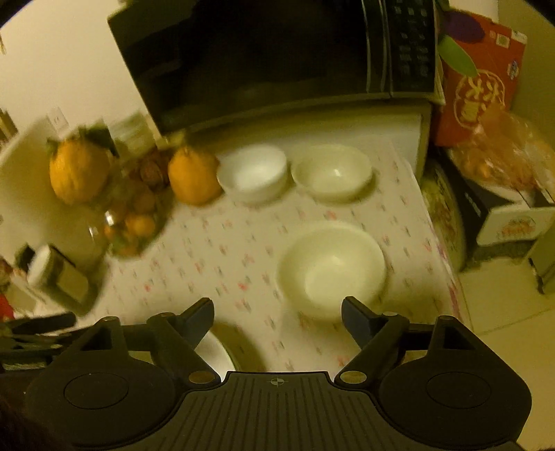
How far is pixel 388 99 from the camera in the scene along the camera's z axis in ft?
1.169

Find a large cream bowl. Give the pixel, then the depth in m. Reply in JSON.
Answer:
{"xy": [331, 267], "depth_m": 0.290}

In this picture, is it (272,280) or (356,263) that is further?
(272,280)

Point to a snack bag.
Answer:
(500,152)

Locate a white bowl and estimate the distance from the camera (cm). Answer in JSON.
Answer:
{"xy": [254, 171], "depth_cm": 41.4}

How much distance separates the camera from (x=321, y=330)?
0.830 ft

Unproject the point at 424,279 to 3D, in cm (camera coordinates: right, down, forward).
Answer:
(16.3, 4.4, 25.4)

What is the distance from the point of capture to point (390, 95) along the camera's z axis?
298mm

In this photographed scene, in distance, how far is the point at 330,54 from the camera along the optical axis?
258 millimetres

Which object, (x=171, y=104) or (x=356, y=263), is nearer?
(x=356, y=263)

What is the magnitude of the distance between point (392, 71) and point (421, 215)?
200 millimetres

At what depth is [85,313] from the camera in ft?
1.065

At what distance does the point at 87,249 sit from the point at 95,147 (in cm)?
18.8

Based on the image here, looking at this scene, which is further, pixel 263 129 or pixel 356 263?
pixel 263 129

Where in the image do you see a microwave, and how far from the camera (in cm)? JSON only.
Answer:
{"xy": [278, 52], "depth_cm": 26.1}

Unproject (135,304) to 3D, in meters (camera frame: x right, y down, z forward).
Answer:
(-0.203, 0.092, 0.319)

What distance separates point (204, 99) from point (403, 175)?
1.033 feet

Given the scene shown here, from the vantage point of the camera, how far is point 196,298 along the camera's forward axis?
0.309 metres

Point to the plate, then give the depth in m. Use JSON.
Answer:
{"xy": [218, 354], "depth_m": 0.241}

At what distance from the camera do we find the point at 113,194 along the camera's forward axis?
323mm

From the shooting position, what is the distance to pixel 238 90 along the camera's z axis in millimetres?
308

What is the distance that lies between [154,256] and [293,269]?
223 mm
